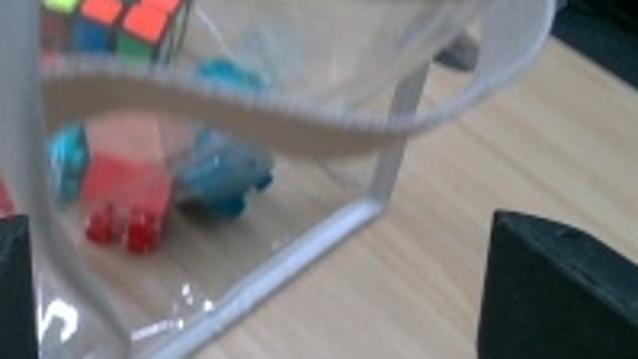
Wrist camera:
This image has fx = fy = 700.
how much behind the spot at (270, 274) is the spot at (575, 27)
The gap is 1797 mm.
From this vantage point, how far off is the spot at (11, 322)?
Close to 80 mm.
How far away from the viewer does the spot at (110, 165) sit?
Close to 258 mm.
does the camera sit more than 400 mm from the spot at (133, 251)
no
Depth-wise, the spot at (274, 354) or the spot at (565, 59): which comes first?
The spot at (274, 354), it seems.
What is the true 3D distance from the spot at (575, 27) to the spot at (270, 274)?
Somewhere around 1985 mm.
